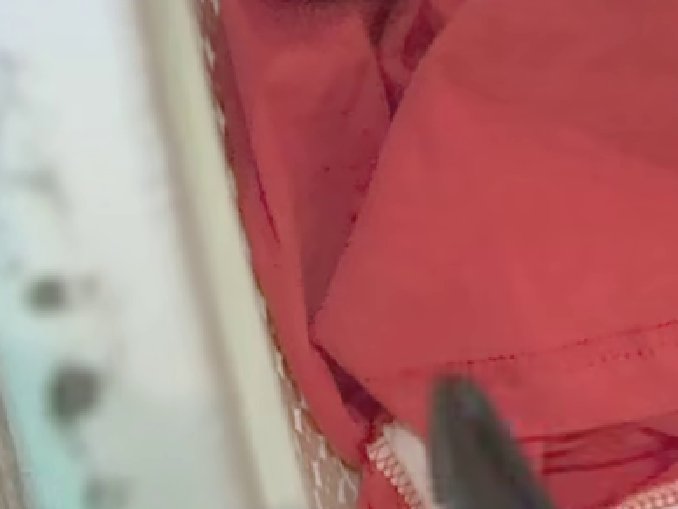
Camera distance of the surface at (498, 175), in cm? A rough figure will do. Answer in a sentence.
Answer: The camera is separated from the surface at (498, 175) by 15 centimeters.
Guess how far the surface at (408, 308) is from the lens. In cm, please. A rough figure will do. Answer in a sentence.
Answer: Relative to the camera, the surface at (408, 308) sits at a depth of 15 centimeters.
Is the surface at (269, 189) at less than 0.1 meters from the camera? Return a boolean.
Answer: False
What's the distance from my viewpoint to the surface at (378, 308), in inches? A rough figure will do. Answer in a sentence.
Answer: From the viewpoint of this photo, the surface at (378, 308) is 6 inches away.
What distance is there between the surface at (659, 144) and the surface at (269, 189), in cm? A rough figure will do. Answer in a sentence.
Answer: The vector from the surface at (659, 144) to the surface at (269, 189) has a length of 7 centimeters.
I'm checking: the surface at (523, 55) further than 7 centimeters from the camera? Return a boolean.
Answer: True
